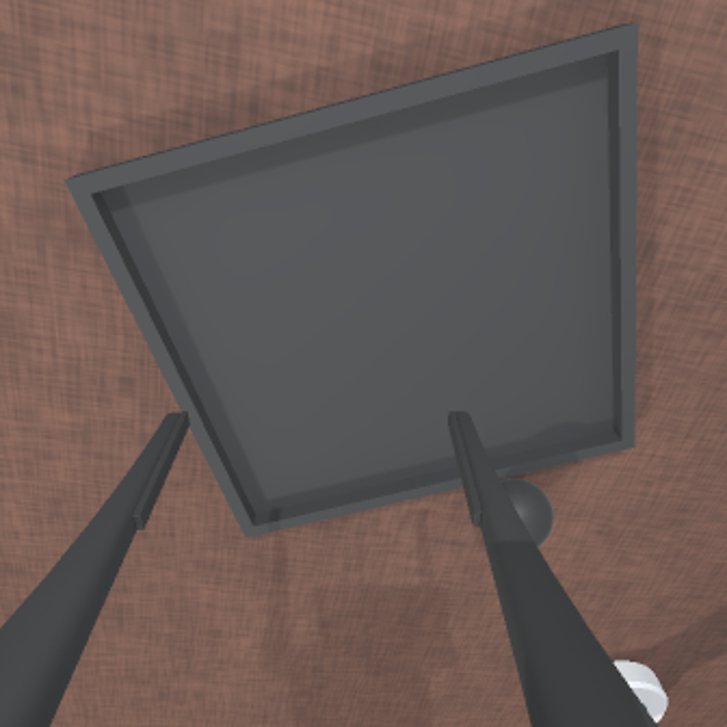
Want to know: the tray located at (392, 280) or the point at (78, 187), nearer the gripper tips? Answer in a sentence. Relative to the fingertips, the closer of the tray located at (392, 280) and the point at (78, 187) is the tray located at (392, 280).
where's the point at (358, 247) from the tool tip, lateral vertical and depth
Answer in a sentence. Relative to the gripper's fingertips, the point at (358, 247) is positioned 1.1 centimetres to the right, 0.7 centimetres up and 12.7 centimetres forward.
